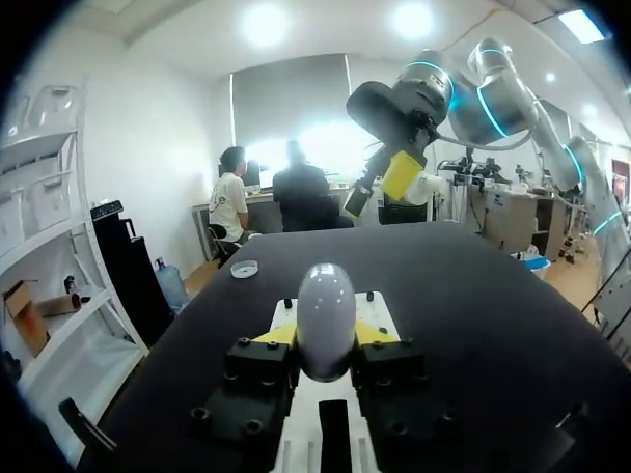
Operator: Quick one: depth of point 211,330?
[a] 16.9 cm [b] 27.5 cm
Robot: [b]
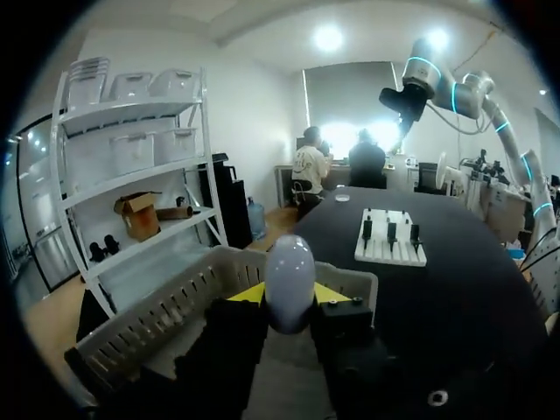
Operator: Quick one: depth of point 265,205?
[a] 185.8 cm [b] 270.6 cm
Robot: [b]
